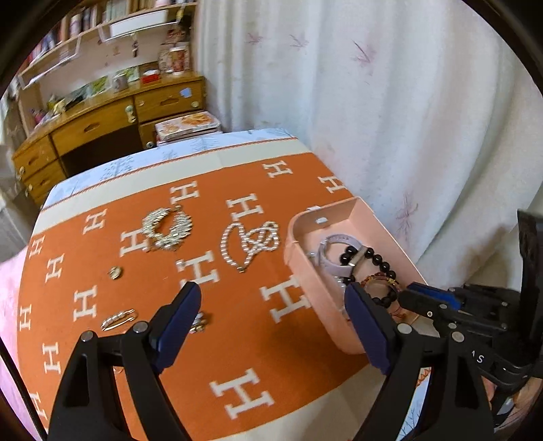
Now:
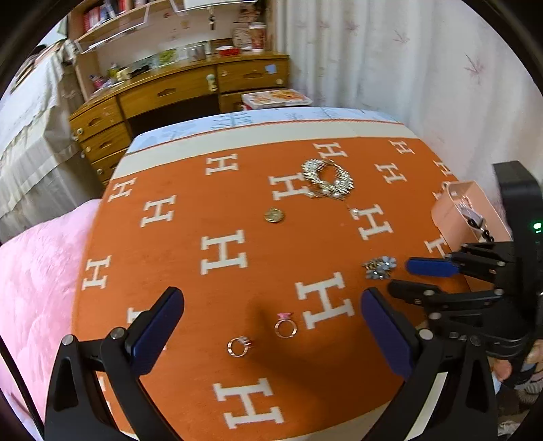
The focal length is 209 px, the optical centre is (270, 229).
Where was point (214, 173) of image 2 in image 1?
[87, 232]
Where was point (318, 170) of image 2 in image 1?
[154, 222]
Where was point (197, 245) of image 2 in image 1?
[71, 298]
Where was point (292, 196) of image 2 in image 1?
[132, 251]
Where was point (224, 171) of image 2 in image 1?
[93, 230]
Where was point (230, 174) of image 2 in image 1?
[97, 233]
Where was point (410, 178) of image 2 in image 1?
[268, 208]
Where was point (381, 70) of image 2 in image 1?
[276, 82]
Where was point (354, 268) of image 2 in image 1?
hidden
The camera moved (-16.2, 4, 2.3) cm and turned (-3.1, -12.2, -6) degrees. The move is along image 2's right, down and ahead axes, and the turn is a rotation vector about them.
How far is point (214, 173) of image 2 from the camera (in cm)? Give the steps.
In image 1: (87, 232)
Lens distortion: too large to triangulate
Estimated depth: about 28.2 cm
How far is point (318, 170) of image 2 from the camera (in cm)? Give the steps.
In image 1: (154, 222)
Lens distortion: too large to triangulate
Estimated depth: about 26.8 cm
